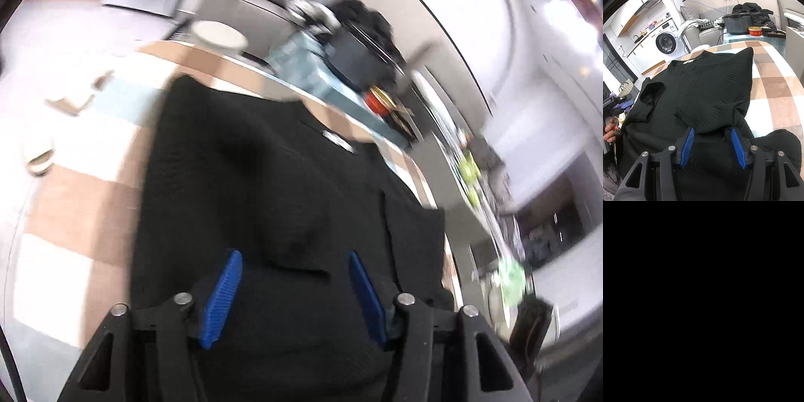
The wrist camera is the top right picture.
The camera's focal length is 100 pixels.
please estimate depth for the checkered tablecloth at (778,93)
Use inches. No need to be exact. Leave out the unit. 7
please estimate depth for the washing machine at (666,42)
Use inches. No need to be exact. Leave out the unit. 72
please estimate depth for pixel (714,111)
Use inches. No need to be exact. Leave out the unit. 7
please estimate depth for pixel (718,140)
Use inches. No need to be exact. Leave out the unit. 6
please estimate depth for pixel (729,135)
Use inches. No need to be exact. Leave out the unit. 6
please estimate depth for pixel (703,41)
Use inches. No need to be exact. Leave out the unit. 59
